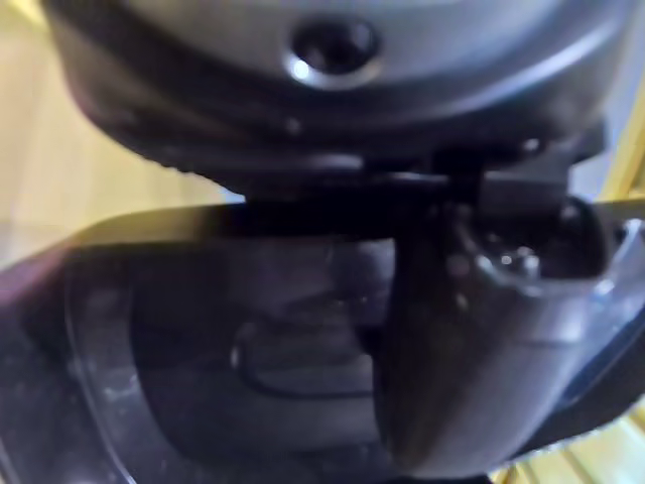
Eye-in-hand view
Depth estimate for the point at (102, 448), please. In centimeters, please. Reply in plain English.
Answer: From the viewpoint of this photo, the point at (102, 448) is 9.9 cm away.
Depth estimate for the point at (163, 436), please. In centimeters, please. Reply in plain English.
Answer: From the viewpoint of this photo, the point at (163, 436) is 10.4 cm away.
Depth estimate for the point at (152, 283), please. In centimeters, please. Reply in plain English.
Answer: From the viewpoint of this photo, the point at (152, 283) is 8.7 cm away.
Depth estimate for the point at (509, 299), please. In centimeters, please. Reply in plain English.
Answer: From the viewpoint of this photo, the point at (509, 299) is 4.8 cm away.
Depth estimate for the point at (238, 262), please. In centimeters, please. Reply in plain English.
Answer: From the viewpoint of this photo, the point at (238, 262) is 8.4 cm away.
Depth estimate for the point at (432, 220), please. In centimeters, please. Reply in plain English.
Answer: From the viewpoint of this photo, the point at (432, 220) is 6.1 cm away.
